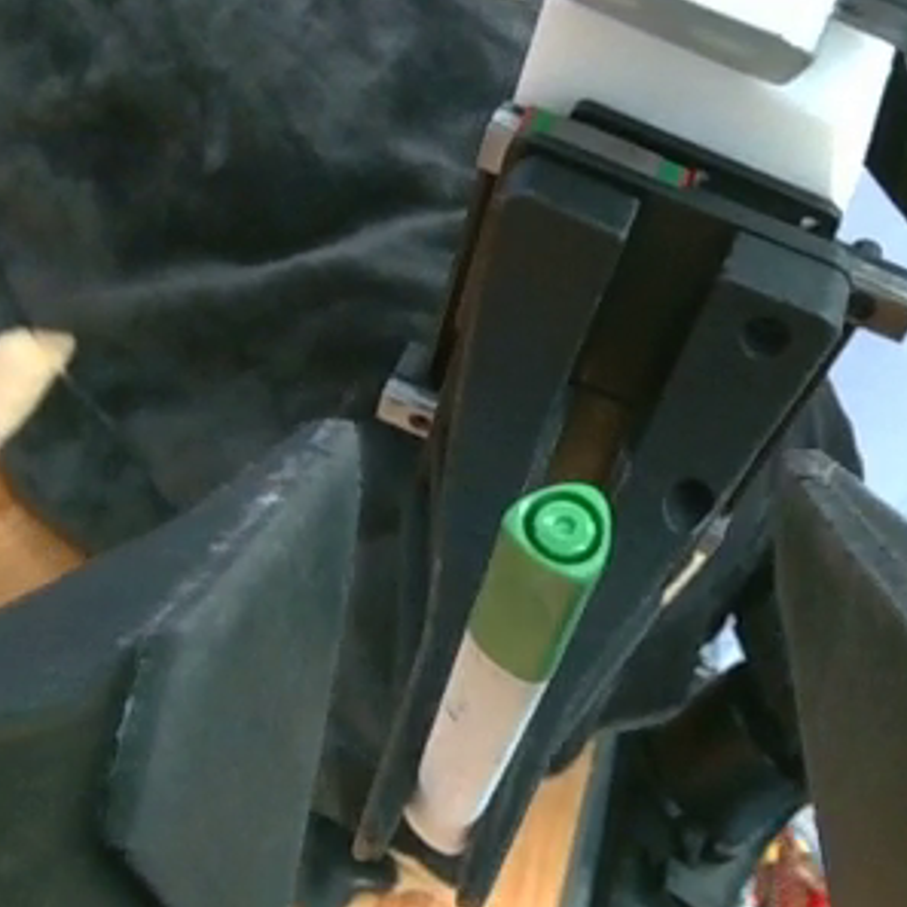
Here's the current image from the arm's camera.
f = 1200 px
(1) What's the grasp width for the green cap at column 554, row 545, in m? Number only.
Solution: 0.012
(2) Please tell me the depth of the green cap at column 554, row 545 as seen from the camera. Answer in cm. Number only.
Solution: 13.1
